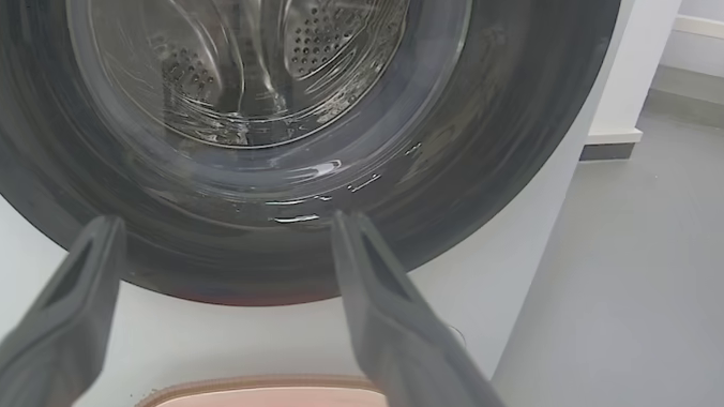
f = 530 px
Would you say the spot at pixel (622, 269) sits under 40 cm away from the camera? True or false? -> false
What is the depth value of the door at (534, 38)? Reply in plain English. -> It's roughly 41.6 cm from the lens.
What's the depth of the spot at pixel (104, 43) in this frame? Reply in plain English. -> It's 38.1 cm away.
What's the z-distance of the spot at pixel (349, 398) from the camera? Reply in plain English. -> 53.9 cm from the camera.
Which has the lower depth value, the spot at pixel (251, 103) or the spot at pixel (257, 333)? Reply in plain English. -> Looks like the spot at pixel (251, 103).
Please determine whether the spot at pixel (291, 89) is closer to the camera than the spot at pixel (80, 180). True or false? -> false
